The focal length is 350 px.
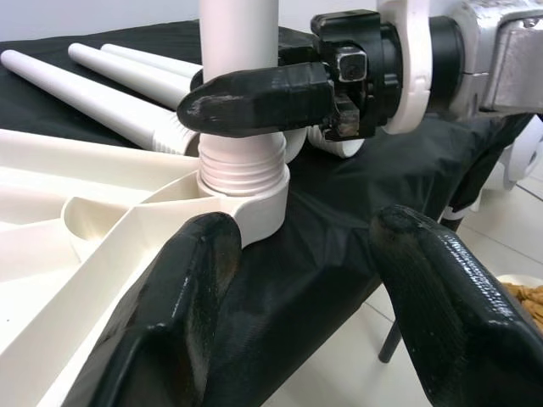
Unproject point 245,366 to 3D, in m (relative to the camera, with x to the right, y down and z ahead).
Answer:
(-0.014, 0.074, 0.153)

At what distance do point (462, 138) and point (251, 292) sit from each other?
0.272m

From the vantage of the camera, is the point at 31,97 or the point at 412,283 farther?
the point at 31,97

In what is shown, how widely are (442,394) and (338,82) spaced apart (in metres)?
0.127

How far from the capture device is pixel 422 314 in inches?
2.77

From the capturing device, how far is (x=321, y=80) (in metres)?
0.140

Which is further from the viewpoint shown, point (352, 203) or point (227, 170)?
point (352, 203)

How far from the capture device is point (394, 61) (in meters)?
0.152

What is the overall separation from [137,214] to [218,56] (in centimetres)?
8.1

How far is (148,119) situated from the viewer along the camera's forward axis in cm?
24.4

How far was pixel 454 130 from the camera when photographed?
0.345 m

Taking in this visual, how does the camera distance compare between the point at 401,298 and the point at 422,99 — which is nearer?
the point at 401,298

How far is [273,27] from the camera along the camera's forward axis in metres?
0.146

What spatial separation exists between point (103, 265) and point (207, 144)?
0.074m

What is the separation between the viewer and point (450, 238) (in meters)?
0.071

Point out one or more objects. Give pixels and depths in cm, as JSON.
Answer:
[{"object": "threaded corner socket", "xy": [250, 199], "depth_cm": 17.9}]

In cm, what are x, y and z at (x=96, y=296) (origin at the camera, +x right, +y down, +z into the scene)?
(-7.4, 3.9, 14.0)

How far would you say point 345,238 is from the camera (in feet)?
0.710
